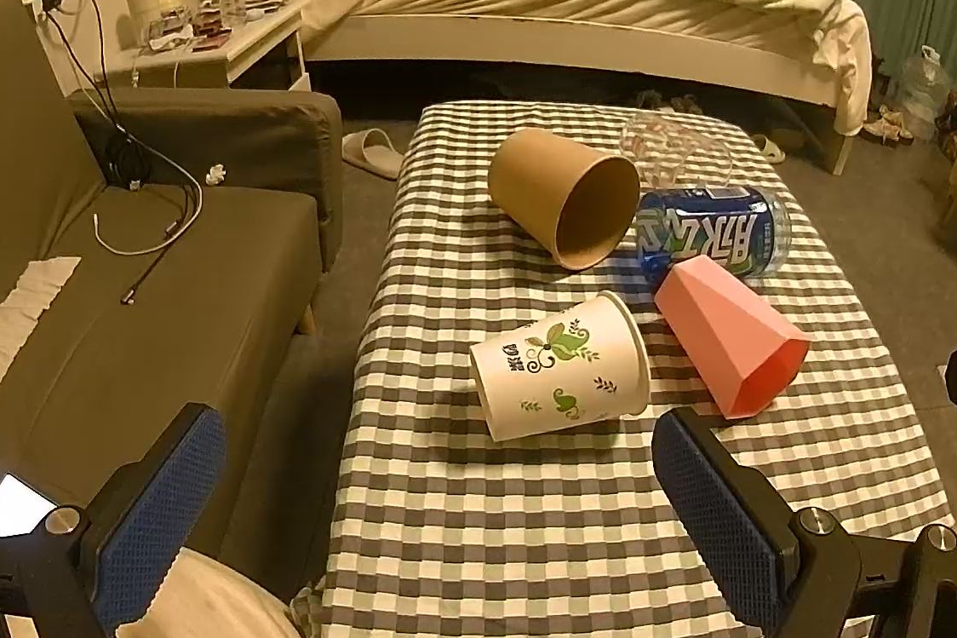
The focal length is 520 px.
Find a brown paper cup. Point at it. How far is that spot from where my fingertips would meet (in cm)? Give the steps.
Where the fingertips would meet: at (438, 395), depth ≈ 13.1 cm
Brown paper cup: at (549, 191), depth ≈ 34.6 cm
Forward = object depth − fingertip depth = 34.6 − 13.1 = 21.5 cm
Right of the fingertips ≈ 7.5 cm
Down from the fingertips ≈ -8.0 cm
Straight-line distance = √(forward² + right² + down²) = √(21.5² + 7.5² + (-8.0)²) = 24.1 cm
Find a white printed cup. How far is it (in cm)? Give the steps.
Pixel: (573, 368)
Edge pixels: (476, 389), (644, 347)
Size in pixels = √((644 − 476)² + (389 − 347)²) = 173 px
Physical size ≈ 8.5 cm
Distance from the camera = focal length × physical size ÷ size in pixels = 520 × 8.5 ÷ 173 = 25.5 cm
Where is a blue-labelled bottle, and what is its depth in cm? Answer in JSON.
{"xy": [738, 226], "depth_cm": 32.2}
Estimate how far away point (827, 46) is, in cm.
117.9
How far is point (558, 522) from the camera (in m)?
0.237
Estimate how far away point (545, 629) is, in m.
0.194
